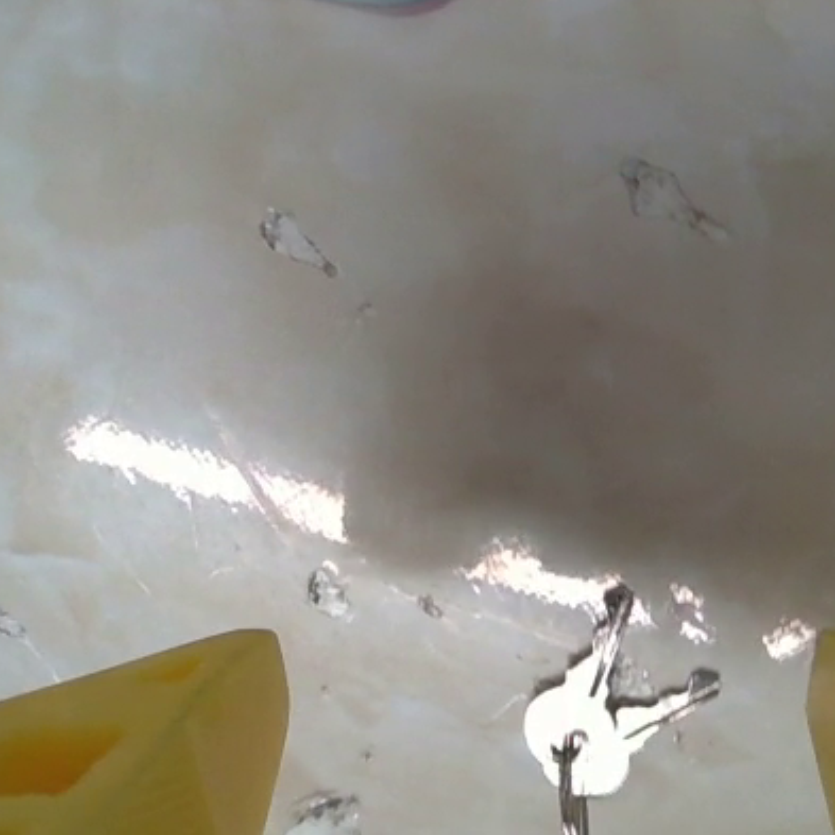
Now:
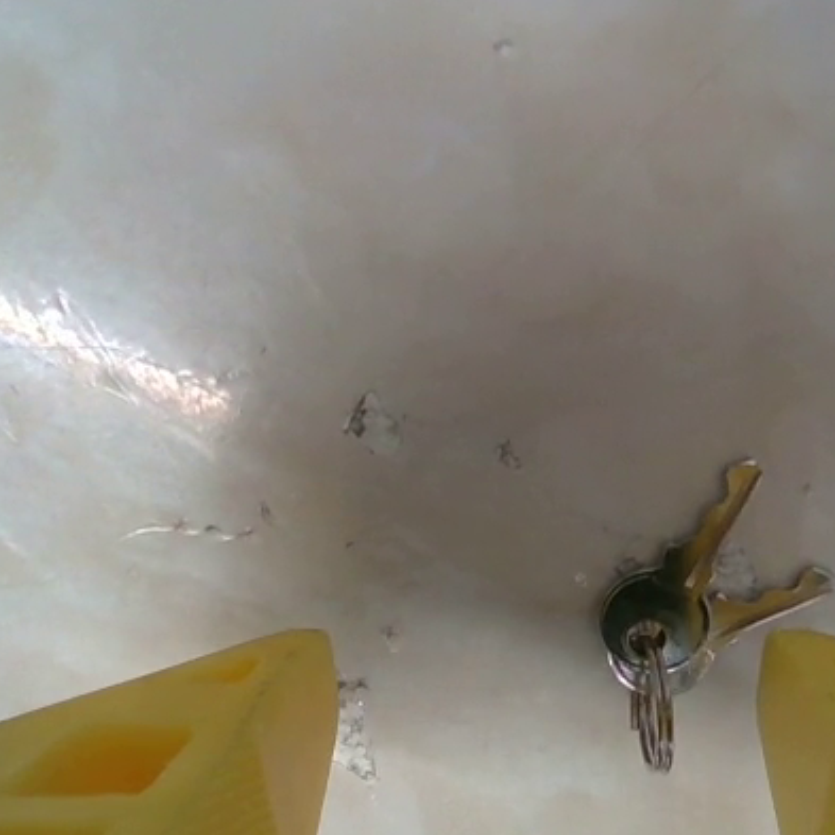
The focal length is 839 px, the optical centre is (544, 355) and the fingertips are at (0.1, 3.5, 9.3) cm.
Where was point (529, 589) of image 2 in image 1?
[468, 711]
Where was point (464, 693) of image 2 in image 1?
[432, 802]
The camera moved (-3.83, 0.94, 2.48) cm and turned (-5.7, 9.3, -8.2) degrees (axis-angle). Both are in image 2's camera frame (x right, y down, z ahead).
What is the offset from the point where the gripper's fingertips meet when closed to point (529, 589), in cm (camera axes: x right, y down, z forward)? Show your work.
Match in image 1: (468, 711)
Lens distortion: small
With the camera's turn undone = (468, 711) rotated by (5.7, -9.3, 8.2) degrees = (288, 602)
Parallax in x = 288 − 529 = -241 px
Pixels from centre = 288 − 544 = -256 px
Depth = (focal length × move right − pixels from centre × move ahead) ÷ parallax = (839 × (-3.83) − (-256) × 2.48) ÷ (-241) = (-3213.37 − (-634.88)) ÷ (-241) = -2578.49 ÷ (-241) = 10.7 cm
Right of the camera = (x − centre x) × depth ÷ focal length = (529 − 544) × 10.7 ÷ 839 = -0.2 cm
Down from the camera = (y − centre y) × depth ÷ focal length = (589 − 355) × 10.7 ÷ 839 = 3.0 cm
From the fingertips = (right, down, depth) − fingertips = (-0.2, 3.0, 10.7) − (0.1, 3.5, 9.3) = (-0.3, -0.5, 1.4) cm
Between the fingers? maybe
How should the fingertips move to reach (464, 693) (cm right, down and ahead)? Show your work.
Match in image 1: (432, 802)
Lens distortion: small
With the camera's turn undone = (432, 802) rotated by (5.7, -9.3, 8.2) degrees = (240, 686)
Parallax in x = 240 − 464 = -224 px
Pixels from centre = 240 − 544 = -304 px
Depth = (focal length × move right − pixels from centre × move ahead) ÷ parallax = (839 × (-3.83) − (-304) × 2.48) ÷ (-224) = (-3213.37 − (-753.92)) ÷ (-224) = -2459.45 ÷ (-224) = 11.0 cm
Right of the camera = (x − centre x) × depth ÷ focal length = (464 − 544) × 11.0 ÷ 839 = -1.0 cm
Down from the camera = (y − centre y) × depth ÷ focal length = (693 − 355) × 11.0 ÷ 839 = 4.4 cm
From the fingertips = (right, down, depth) − fingertips = (-1.0, 4.4, 11.0) − (0.1, 3.5, 9.3) = (-1.1, 0.9, 1.7) cm
Between the fingers? maybe
